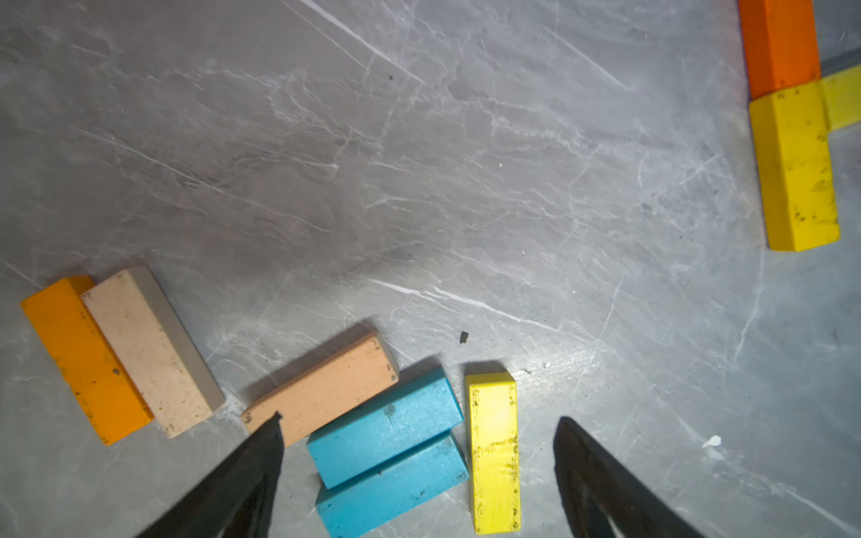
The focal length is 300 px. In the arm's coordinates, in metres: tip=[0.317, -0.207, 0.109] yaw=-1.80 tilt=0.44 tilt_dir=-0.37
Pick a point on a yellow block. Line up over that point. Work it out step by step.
Yellow block: at (491, 389)
Spot straight below the gripper: (411, 345)
Error right in the image: about 0.047 m
Error up in the image: about -0.022 m
Image right, in the arm's axes = (cos(yaw), sin(yaw)) = (cos(-1.80), sin(-1.80)) = (-0.227, -0.974)
Image up, in the arm's axes = (-sin(yaw), cos(yaw)) = (0.974, -0.227)
Move = error right * image right + error up * image up = 0.047 * (-0.227, -0.974) + (-0.022) * (0.974, -0.227) = (-0.032, -0.041) m
Target = tip + move = (0.317, -0.207) + (-0.032, -0.041) = (0.285, -0.248) m
Length of the move = sqrt((-0.032)^2 + (-0.041)^2) = 0.052 m
Lined up already (within 0.02 m)? 0.052 >= 0.02, so no
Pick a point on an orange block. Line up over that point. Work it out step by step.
Orange block: at (112, 402)
Spot straight below the gripper: (411, 345)
Error right in the image: about -0.166 m
Error up in the image: about -0.022 m
Image right, in the arm's axes = (cos(yaw), sin(yaw)) = (cos(-1.80), sin(-1.80)) = (-0.227, -0.974)
Image up, in the arm's axes = (-sin(yaw), cos(yaw)) = (0.974, -0.227)
Move = error right * image right + error up * image up = -0.166 * (-0.227, -0.974) + (-0.022) * (0.974, -0.227) = (0.016, 0.167) m
Target = tip + move = (0.317, -0.207) + (0.016, 0.167) = (0.333, -0.040) m
Length of the move = sqrt(0.016^2 + 0.167^2) = 0.168 m
Lined up already (within 0.02 m)? 0.168 >= 0.02, so no
